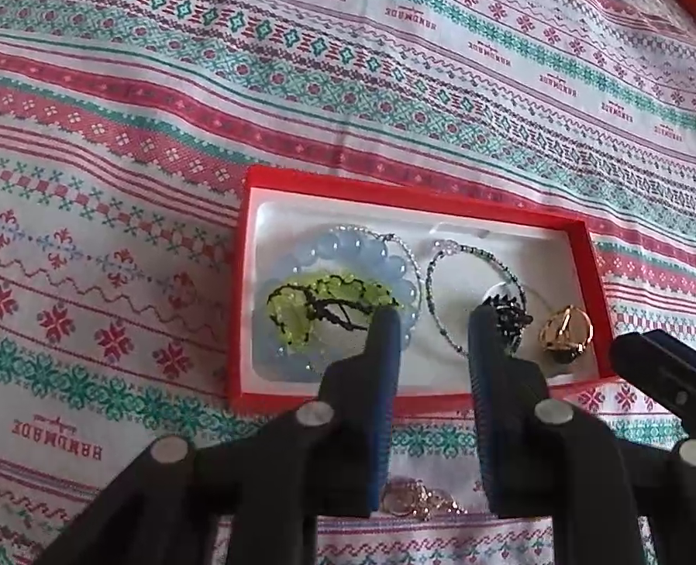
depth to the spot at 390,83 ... 26.2 cm.
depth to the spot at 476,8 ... 32.1 cm.
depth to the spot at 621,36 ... 37.3 cm.
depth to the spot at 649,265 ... 30.3 cm.
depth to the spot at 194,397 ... 19.1 cm.
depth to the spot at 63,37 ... 20.7 cm.
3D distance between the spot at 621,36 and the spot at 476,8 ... 18.3 cm.
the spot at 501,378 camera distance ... 8.8 cm.
